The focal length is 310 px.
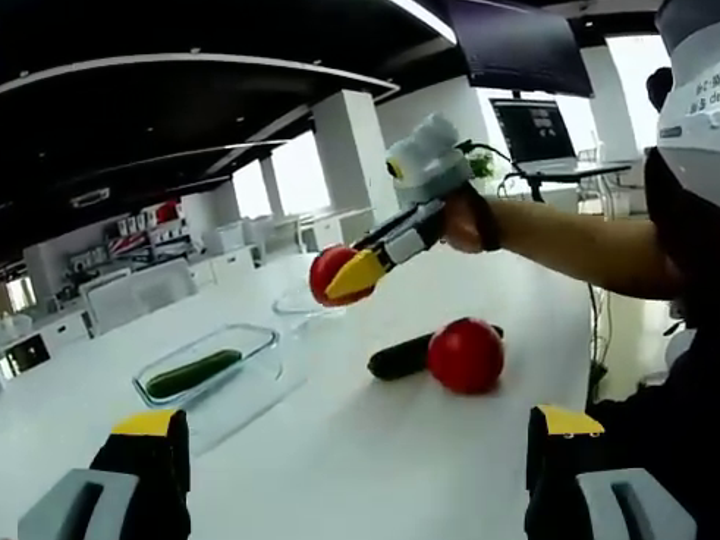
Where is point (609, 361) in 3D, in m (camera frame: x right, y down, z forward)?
(1.230, 0.462, 1.113)

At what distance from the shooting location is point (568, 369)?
0.253m

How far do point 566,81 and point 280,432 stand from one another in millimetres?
1219

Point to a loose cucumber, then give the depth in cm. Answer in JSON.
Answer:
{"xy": [403, 355], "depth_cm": 33.3}

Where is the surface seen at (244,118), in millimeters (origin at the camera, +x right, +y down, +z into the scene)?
(-1868, -2436, 4325)

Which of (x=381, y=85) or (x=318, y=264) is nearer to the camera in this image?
(x=318, y=264)

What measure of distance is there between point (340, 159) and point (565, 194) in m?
3.136

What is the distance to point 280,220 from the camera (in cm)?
295.9

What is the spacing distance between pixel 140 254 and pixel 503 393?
7615 mm

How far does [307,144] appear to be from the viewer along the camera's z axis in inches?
207.20

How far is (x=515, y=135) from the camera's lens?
81.1 centimetres

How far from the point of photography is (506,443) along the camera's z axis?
0.656 feet

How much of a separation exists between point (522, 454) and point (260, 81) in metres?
4.317

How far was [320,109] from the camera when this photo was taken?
4357 mm

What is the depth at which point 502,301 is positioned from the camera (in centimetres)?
45.1

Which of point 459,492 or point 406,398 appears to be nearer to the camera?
point 459,492

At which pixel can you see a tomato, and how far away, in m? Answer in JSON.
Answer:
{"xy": [332, 275], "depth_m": 0.296}

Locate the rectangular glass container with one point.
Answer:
(210, 371)

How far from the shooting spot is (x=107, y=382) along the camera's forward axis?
0.433m

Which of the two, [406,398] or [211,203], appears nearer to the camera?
[406,398]
